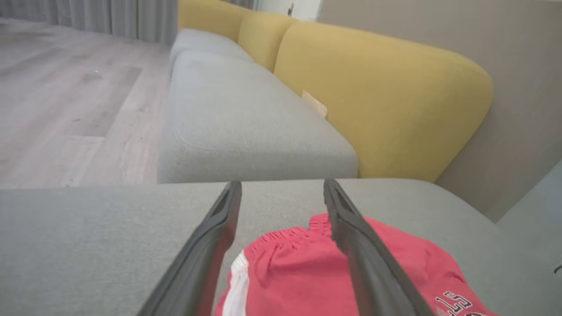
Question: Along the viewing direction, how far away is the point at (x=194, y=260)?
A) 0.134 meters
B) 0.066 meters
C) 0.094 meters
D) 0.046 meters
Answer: B)

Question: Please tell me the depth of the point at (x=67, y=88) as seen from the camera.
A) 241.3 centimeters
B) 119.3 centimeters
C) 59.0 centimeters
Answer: B)

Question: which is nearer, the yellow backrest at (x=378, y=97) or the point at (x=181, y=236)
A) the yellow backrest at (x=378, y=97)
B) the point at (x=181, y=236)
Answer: B)

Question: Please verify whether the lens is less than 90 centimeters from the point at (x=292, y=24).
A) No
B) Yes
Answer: A)

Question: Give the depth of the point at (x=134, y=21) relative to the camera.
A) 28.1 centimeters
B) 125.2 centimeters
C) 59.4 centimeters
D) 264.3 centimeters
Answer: D)

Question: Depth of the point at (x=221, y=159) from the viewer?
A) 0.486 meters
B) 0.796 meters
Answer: A)

